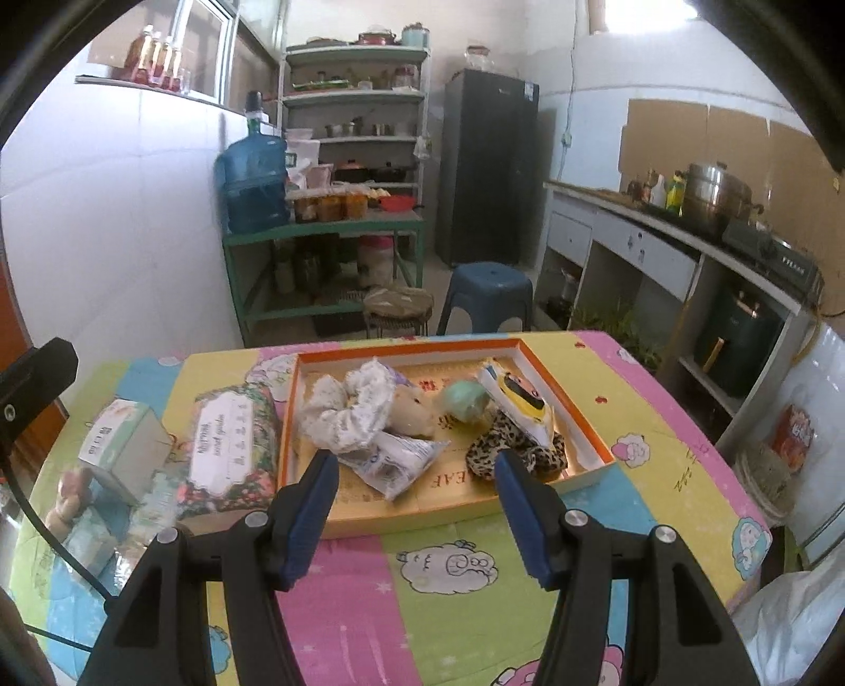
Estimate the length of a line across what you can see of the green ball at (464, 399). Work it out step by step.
Real size: about 4.9 cm
Edge pixels: (443, 389), (486, 409)
Size in the image = sqrt((486 - 443)^2 + (409 - 389)^2) = 47 px
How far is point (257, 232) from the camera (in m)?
1.076
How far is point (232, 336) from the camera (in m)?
1.197
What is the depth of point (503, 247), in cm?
227.8
